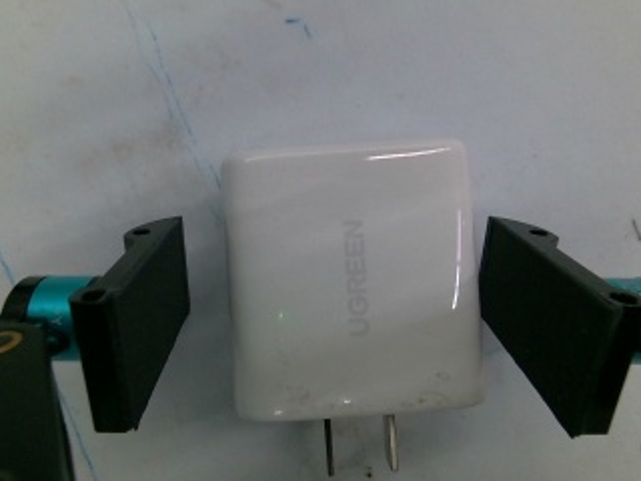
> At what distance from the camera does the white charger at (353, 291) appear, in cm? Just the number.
7.5
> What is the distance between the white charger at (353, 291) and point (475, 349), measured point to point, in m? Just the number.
0.024
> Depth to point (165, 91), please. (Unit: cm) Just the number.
10.3
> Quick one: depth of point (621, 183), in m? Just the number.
0.108
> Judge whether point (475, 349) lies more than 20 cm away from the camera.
no
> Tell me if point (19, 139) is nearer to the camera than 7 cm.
no
